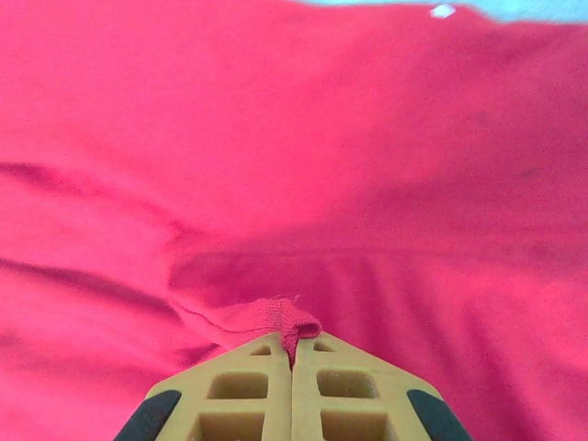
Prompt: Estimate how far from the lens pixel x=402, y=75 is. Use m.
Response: The depth is 0.136 metres.

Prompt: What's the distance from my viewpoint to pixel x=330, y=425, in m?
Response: The depth is 0.059 metres.

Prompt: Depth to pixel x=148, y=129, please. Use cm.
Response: 16.2 centimetres or so.

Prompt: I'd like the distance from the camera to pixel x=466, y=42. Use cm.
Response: That's 13.0 centimetres.

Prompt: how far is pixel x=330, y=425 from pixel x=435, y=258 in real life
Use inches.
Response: Approximately 3.8 inches.

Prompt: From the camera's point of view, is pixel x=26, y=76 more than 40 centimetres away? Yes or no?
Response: No.

